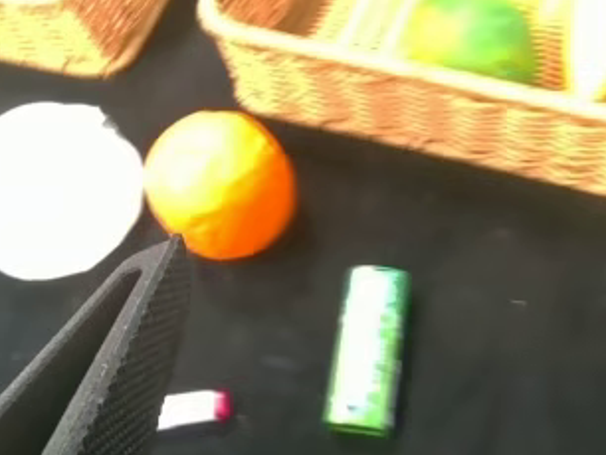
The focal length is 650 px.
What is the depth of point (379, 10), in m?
0.416
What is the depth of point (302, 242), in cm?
36.0
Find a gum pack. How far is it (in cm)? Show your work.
Location: (365, 347)
Opposite edges: (357, 434), (381, 266)
Span in the image = sqrt((381 - 357)^2 + (434 - 266)^2) = 170 px
Physical span ≈ 8.4 cm
Distance = focal length * physical span / span in the image = 650 * 8.4 / 170 = 32.1 cm
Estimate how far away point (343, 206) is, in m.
0.366
